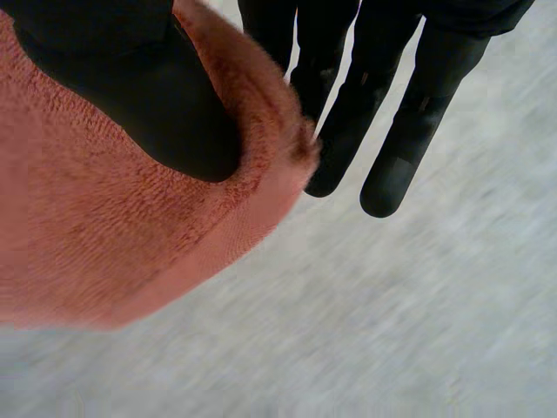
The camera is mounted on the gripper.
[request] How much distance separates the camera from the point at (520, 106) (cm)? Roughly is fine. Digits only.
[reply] 64
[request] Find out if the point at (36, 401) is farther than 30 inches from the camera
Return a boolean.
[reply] false
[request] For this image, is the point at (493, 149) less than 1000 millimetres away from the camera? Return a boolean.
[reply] true
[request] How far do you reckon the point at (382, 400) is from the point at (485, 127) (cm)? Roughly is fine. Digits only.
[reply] 51
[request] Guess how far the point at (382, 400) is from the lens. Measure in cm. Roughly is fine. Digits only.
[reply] 56
